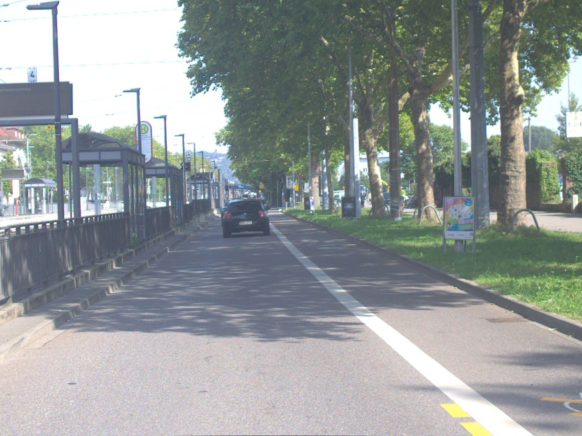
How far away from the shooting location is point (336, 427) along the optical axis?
8.36m

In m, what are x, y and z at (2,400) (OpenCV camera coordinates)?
(-2.18, 1.37, 9.37)

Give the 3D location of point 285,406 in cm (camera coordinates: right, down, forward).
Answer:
(-4, 137, 912)

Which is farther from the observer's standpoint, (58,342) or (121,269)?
(121,269)

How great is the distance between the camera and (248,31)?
43.3 meters

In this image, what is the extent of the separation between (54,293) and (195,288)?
4539 millimetres

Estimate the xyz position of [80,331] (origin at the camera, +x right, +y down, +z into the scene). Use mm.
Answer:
(-2507, 1349, 14846)

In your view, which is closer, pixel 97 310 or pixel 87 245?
pixel 97 310

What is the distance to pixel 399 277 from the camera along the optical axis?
22397 millimetres

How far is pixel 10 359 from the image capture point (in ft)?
37.6

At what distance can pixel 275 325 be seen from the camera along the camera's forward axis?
49.2 ft

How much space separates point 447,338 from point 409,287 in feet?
21.0

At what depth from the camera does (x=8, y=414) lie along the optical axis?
8915 millimetres

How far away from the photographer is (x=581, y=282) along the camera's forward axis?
18599 millimetres

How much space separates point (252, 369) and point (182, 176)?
4145 cm

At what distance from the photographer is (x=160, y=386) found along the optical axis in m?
10.1

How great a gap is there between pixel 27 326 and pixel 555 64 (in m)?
49.7

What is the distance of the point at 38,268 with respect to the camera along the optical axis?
16.6m

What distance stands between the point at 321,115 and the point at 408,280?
5880 centimetres

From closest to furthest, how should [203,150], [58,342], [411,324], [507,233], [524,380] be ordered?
[524,380]
[58,342]
[411,324]
[507,233]
[203,150]

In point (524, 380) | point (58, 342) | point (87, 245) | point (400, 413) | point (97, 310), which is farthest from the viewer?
point (87, 245)

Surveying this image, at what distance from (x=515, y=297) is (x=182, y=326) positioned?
4.53m

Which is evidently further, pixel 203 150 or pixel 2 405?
pixel 203 150
